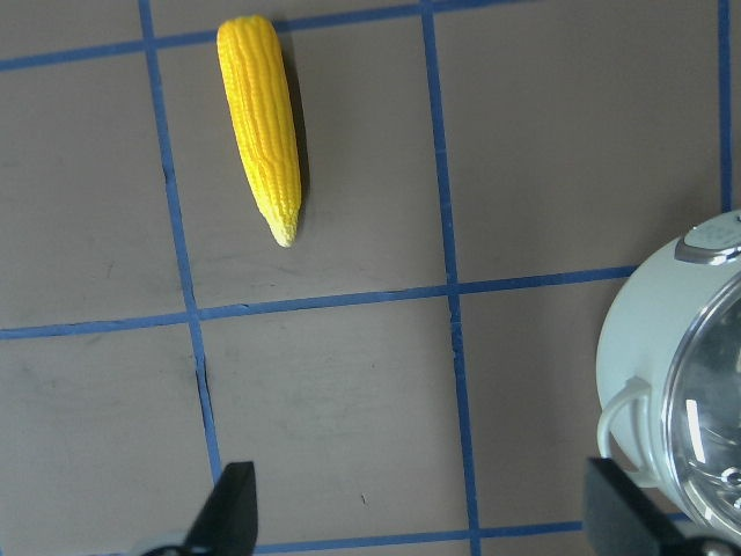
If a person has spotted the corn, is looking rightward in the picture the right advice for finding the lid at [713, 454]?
yes
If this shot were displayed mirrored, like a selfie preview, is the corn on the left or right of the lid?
right
